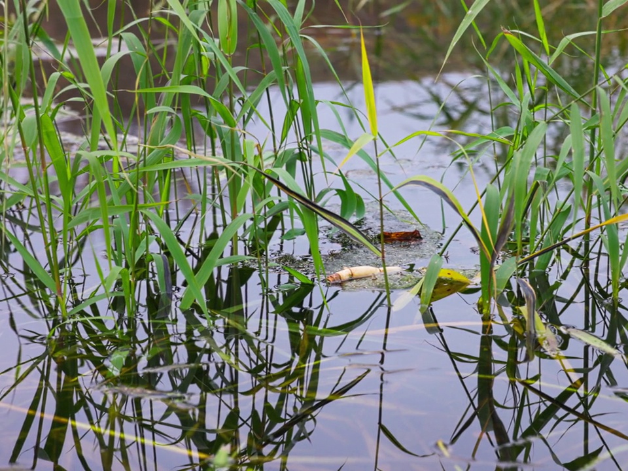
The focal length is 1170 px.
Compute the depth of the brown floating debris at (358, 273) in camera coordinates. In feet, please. 6.5
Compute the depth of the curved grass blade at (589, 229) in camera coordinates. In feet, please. 5.5
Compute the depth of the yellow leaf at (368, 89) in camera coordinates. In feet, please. 5.4
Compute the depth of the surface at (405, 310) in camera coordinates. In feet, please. 6.0
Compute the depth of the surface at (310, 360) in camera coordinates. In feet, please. 5.5
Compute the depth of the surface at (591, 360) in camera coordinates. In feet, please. 5.5
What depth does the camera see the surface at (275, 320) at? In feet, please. 5.9
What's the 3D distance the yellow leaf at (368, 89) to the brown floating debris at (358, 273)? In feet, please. 1.4
